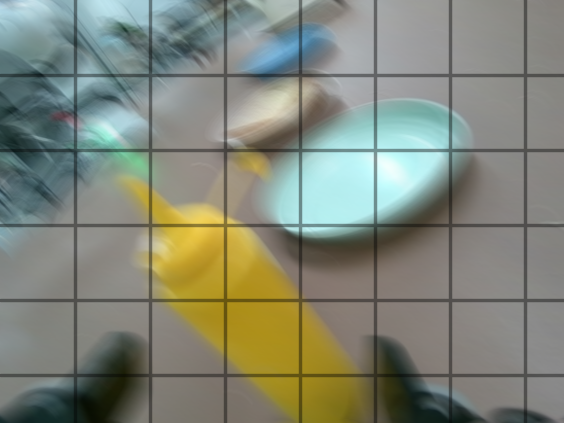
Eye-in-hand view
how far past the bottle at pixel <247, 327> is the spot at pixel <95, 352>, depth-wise Around 240 mm.
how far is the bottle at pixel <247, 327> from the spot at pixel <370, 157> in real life Around 289 mm.
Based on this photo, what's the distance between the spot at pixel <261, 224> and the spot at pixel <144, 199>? Around 283 mm.
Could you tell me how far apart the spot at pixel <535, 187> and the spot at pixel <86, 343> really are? Around 453 mm.
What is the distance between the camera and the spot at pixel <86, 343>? Around 434 mm.
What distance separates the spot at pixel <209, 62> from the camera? Around 1432 mm.
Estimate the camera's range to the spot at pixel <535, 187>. Around 288 mm.
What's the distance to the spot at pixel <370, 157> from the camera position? Around 417 mm.
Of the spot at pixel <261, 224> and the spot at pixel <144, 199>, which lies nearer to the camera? The spot at pixel <144, 199>.
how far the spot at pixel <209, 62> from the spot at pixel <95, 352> Around 1232 mm.
